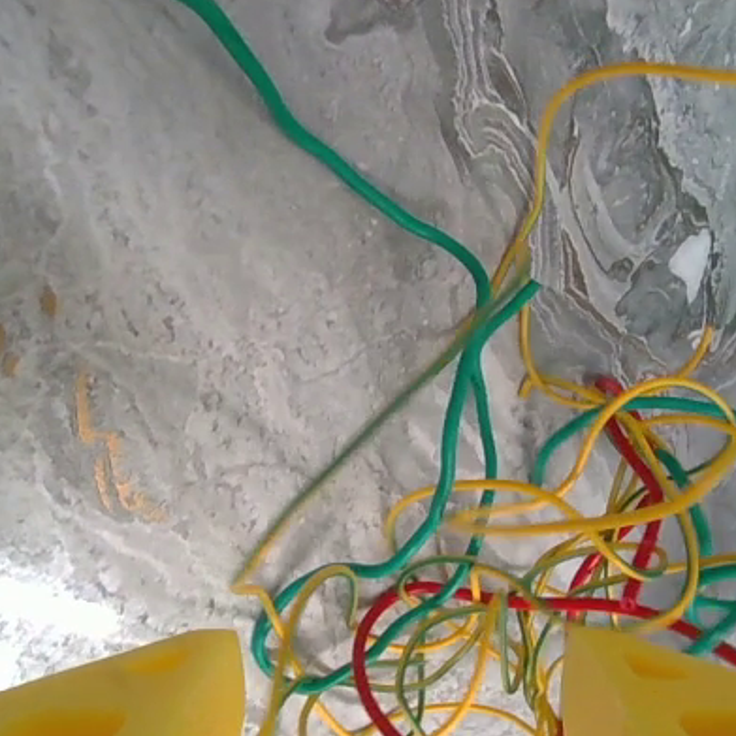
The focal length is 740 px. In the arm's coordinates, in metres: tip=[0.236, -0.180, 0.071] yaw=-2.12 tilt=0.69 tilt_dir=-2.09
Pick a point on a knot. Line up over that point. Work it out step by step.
Knot: at (569, 560)
Where the gripper would land: (191, 477)
Gap right in the picture ≈ 0.110 m
Gap up in the picture ≈ -0.067 m
Picture right, in the arm's axes = (cos(yaw), sin(yaw)) = (cos(-2.12), sin(-2.12)) = (-0.522, -0.853)
Picture up, in the arm's axes = (-sin(yaw), cos(yaw)) = (0.853, -0.522)
Move = gap right · picture right + gap up · picture up = 0.110 · (-0.522, -0.853) + (-0.067) · (0.853, -0.522) = (-0.115, -0.059) m
New position = tip + move = (0.236, -0.180) + (-0.115, -0.059) = (0.121, -0.239) m
Length of the move = √((-0.115)² + (-0.059)²) = 0.129 m
Lined up already (within 0.02 m)? 0.129 ≥ 0.02, so no
